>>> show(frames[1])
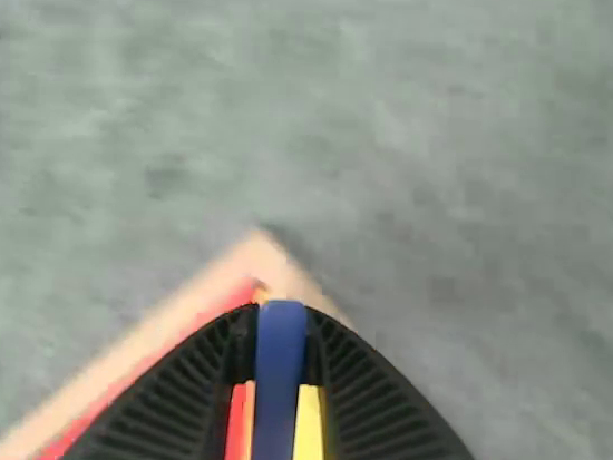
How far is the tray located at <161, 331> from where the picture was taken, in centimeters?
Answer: 15.3 centimeters
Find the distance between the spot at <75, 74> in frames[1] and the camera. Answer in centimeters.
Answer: 14.0 centimeters
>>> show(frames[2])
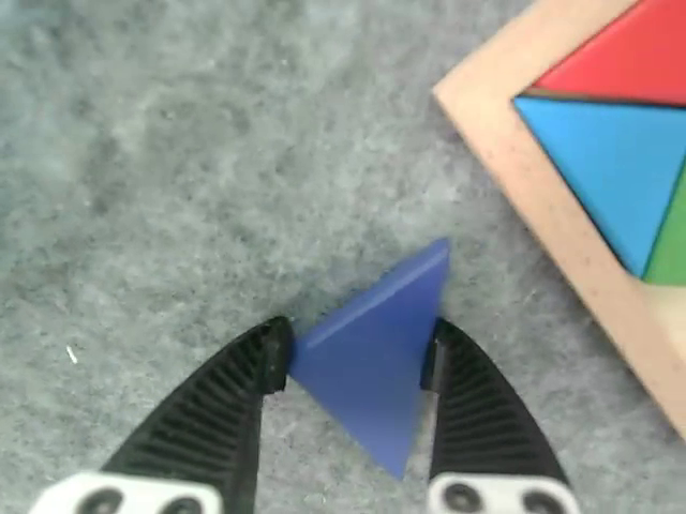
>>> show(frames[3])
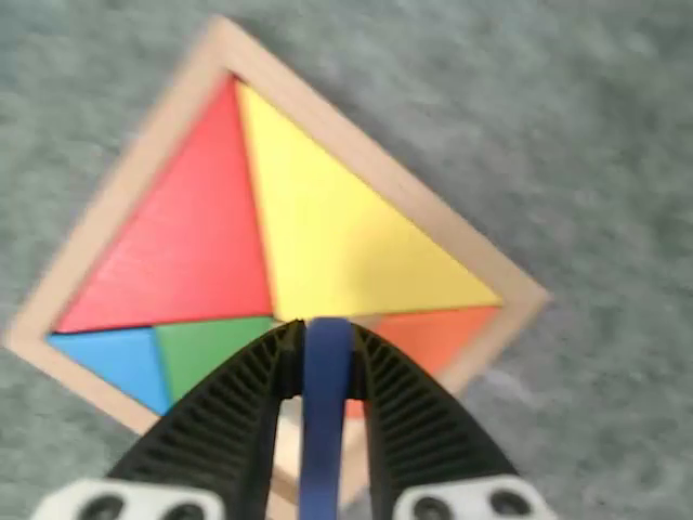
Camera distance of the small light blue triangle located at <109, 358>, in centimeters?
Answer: 16.4 centimeters
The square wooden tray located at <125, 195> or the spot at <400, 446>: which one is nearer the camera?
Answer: The spot at <400, 446>
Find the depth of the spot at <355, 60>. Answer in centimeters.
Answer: 14.3 centimeters
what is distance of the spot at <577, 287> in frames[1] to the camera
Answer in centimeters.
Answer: 16.2 centimeters
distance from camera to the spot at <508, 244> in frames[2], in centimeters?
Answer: 11.3 centimeters
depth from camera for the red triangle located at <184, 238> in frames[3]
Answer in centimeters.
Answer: 15.3 centimeters
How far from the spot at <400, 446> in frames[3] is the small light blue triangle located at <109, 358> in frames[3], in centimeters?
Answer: 11.5 centimeters
